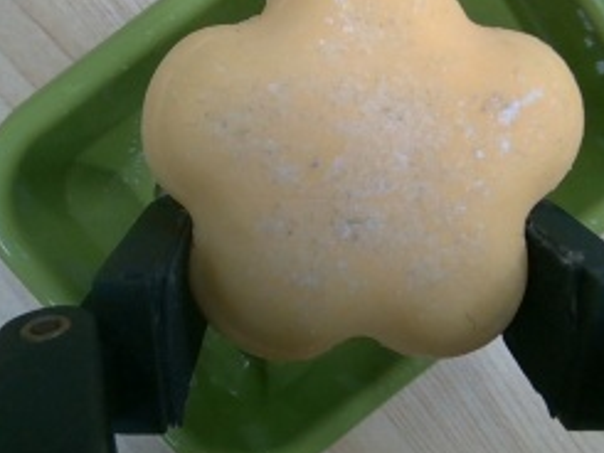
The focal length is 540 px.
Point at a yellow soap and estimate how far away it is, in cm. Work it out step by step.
Position in the image: (363, 124)
Opposite edges: (187, 38), (521, 295)
Span in pixels = sqrt((521 - 187)**2 + (295 - 38)**2) = 421 px
True span ~ 5.9 cm
Distance from the camera = focal length * true span / span in pixels = 540 * 5.9 / 421 = 7.6 cm
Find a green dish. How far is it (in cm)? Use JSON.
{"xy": [65, 178], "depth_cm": 11.6}
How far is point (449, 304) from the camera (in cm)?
7.6
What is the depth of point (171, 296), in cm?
7.0
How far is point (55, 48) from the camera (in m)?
0.130
